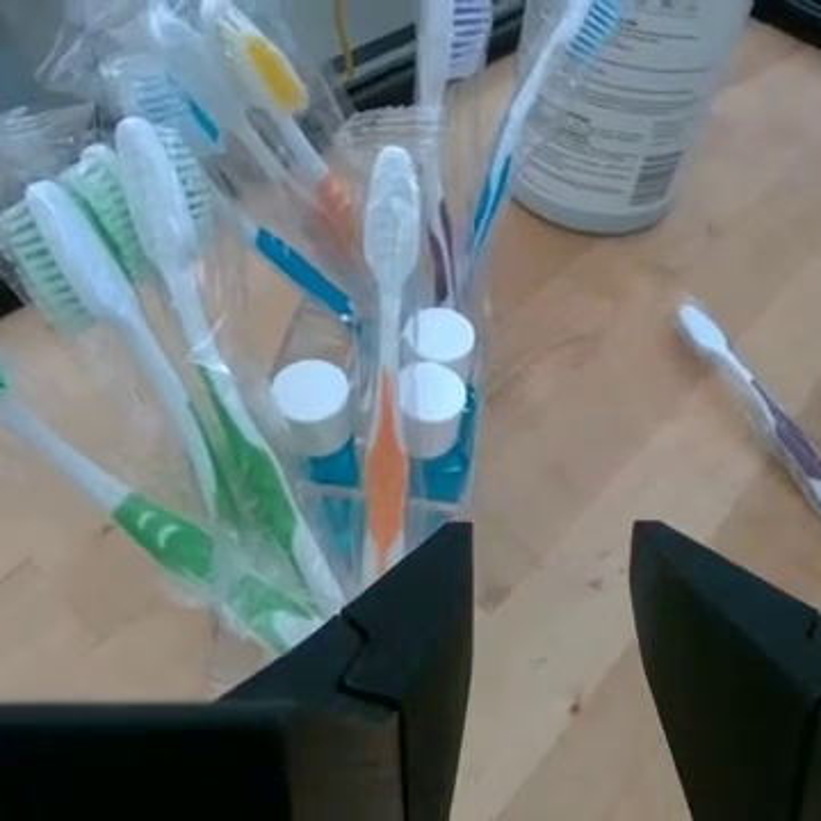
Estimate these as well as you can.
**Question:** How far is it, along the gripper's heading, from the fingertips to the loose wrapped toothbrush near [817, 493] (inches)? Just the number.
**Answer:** 7.7

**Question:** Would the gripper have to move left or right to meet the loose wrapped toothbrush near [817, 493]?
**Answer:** right

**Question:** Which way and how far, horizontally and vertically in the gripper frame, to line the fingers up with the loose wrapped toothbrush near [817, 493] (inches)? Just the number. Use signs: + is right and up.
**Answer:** 5.4, -3.4

